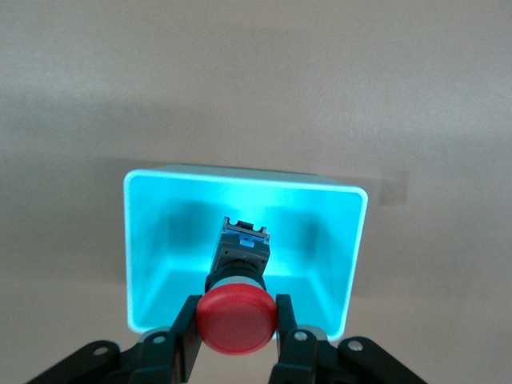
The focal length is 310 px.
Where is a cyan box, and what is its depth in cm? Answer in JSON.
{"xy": [177, 204], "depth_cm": 25.1}
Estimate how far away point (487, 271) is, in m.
0.282
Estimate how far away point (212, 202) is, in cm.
25.2
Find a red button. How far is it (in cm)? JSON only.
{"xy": [235, 314], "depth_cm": 13.4}
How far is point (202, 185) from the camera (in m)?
0.248
